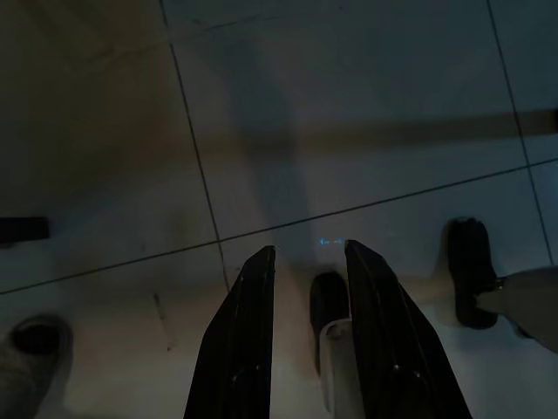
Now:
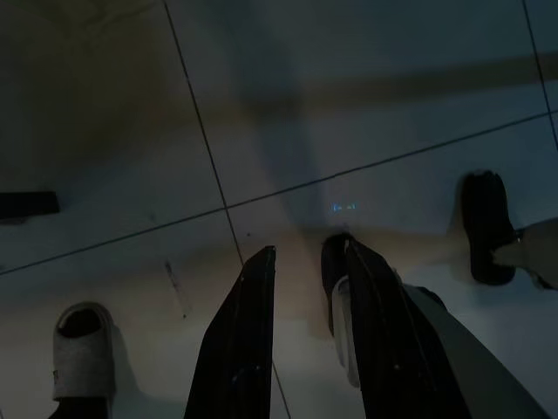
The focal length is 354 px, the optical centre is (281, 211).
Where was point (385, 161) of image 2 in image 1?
[375, 204]
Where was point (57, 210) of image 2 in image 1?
[47, 236]
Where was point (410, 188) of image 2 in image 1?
[397, 231]
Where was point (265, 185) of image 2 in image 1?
[258, 221]
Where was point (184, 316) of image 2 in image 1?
[169, 349]
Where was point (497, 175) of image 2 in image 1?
[480, 222]
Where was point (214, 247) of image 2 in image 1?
[203, 280]
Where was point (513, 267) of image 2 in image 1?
[495, 313]
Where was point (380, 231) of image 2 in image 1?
hidden
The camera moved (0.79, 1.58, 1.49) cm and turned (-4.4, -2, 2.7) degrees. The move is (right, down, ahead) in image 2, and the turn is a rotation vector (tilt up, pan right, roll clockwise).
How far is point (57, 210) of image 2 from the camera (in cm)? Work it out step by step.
Same point in image 1: (47, 236)
Lens distortion: small
Corrected for the turn = (47, 236) rotated by (4.4, 2, -2.7) degrees = (66, 219)
Shift in x = 66 - 57 = 9 px, too small to triangulate
Depth by eye: about 65.5 cm
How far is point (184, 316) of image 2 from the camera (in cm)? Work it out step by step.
Same point in image 1: (169, 349)
Lens distortion: small
Corrected for the turn = (169, 349) rotated by (4.4, 2, -2.7) degrees = (191, 322)
Shift in x = 191 - 184 = 7 px, too small to triangulate
Depth by eye: about 65.9 cm
